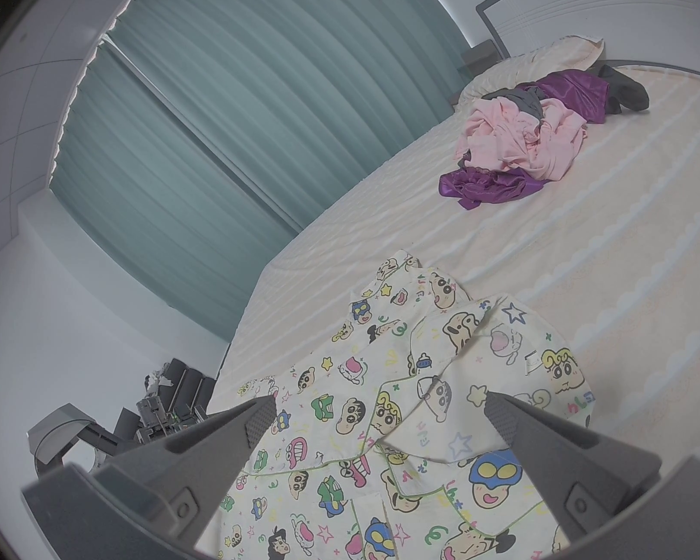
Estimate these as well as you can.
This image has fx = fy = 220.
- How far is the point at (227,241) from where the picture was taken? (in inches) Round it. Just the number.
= 67
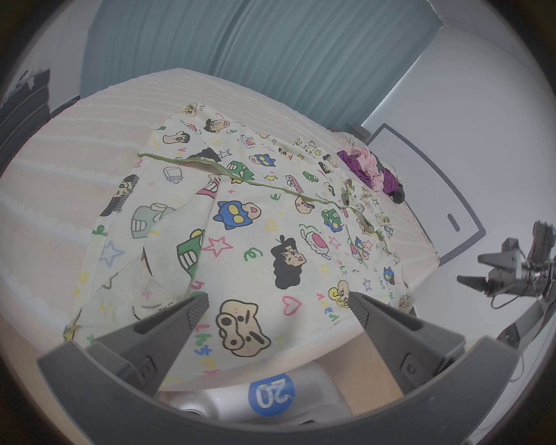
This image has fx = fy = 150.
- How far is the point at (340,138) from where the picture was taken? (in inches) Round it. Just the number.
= 49
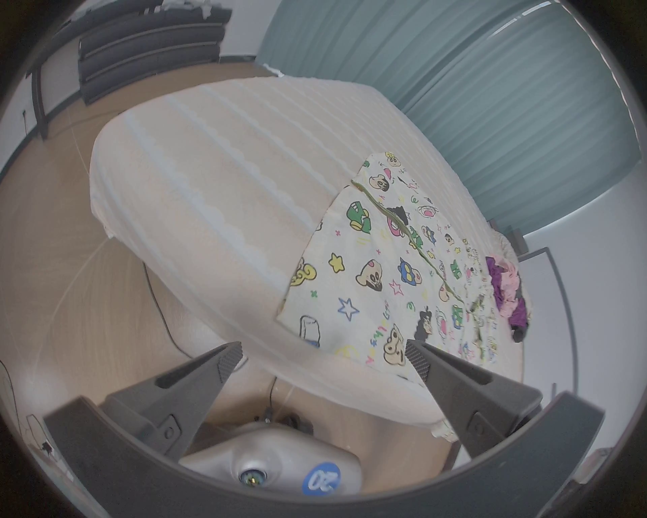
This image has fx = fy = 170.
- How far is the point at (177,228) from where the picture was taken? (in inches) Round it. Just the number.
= 5
